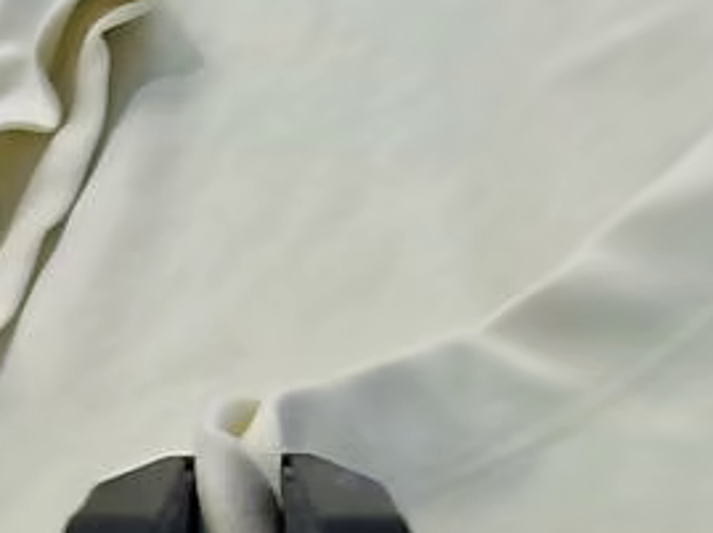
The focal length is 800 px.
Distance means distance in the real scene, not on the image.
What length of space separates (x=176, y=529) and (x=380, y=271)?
93 millimetres

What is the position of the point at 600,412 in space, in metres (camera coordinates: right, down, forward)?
(0.038, 0.023, 0.130)

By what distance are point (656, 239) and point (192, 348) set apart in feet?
0.275

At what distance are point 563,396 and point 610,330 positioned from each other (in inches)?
0.54

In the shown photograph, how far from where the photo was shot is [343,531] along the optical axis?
0.245 feet

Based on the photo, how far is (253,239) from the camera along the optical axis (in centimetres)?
17.1

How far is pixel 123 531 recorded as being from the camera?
2.74 inches

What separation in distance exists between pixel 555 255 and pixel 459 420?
40 millimetres

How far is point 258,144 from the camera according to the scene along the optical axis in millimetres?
188

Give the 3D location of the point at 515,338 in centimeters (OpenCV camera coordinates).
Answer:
(2.6, 1.2, 13.7)

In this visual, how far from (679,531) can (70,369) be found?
0.115 meters

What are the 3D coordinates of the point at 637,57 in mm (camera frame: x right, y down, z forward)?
(54, -39, 179)

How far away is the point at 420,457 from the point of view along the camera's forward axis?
127 mm

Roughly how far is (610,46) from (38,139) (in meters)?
0.127

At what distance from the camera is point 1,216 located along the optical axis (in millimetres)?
183

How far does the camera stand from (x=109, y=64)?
0.684ft

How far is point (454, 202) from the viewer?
0.167 m

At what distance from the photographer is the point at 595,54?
0.599 ft
